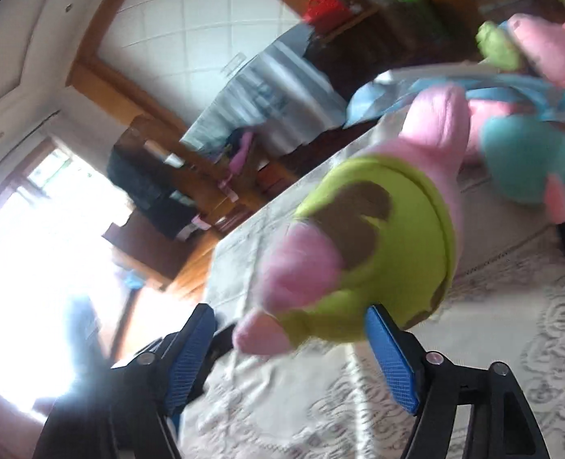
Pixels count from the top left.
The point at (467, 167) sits 0.226 meters from the camera.
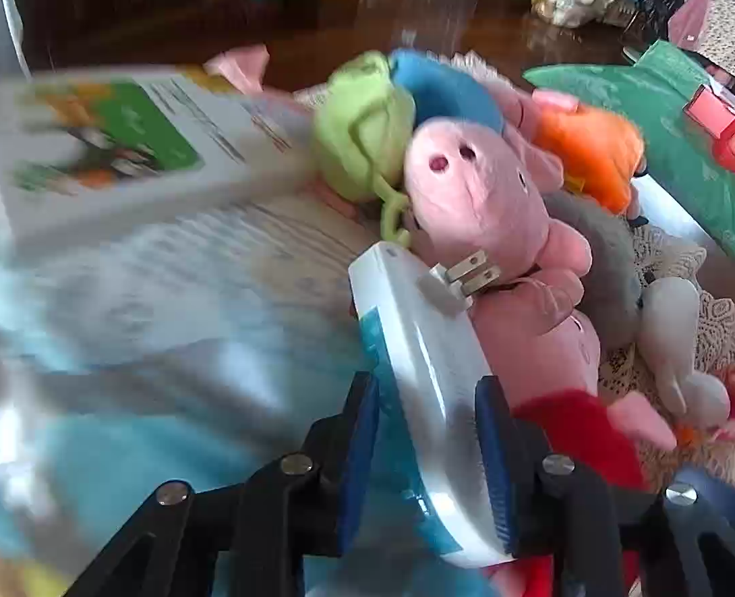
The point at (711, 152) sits 0.623 meters from the camera.
